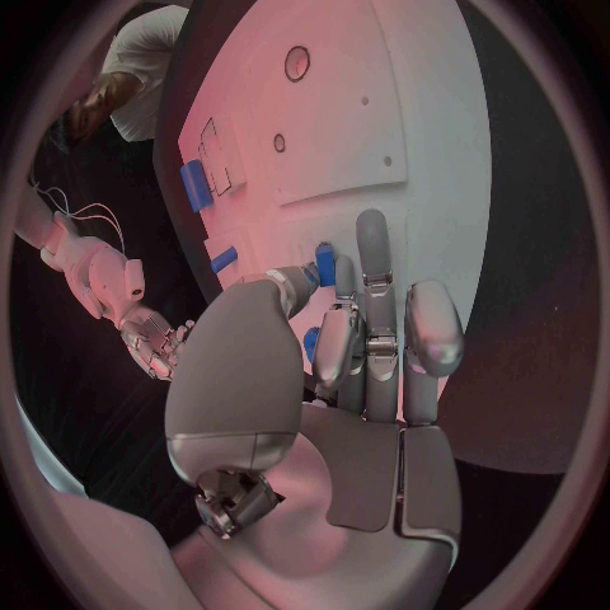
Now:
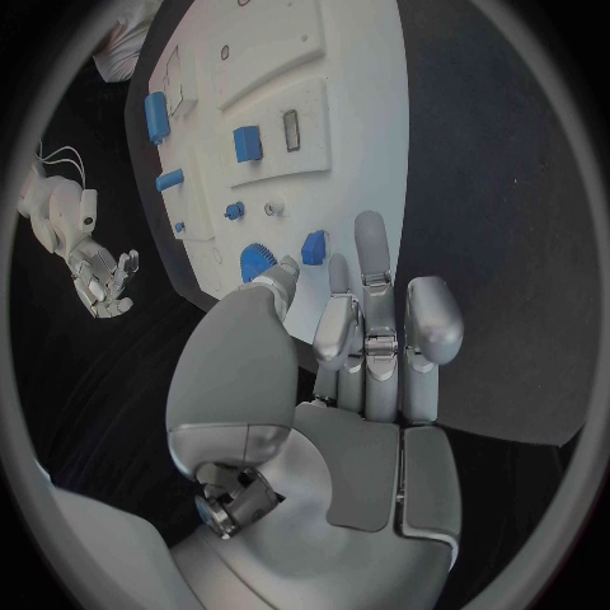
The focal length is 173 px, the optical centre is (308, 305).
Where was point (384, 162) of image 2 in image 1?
[453, 297]
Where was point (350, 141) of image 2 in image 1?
[425, 276]
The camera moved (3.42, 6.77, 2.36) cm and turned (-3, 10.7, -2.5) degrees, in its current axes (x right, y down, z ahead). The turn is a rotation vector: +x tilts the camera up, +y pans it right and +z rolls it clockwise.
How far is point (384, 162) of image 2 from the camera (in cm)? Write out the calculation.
Same point in image 1: (453, 297)
Lens distortion: too large to triangulate
Estimated depth ≈ 9.0 cm
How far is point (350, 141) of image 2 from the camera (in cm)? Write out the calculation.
Same point in image 1: (425, 276)
Lens distortion: too large to triangulate
Estimated depth ≈ 9.2 cm
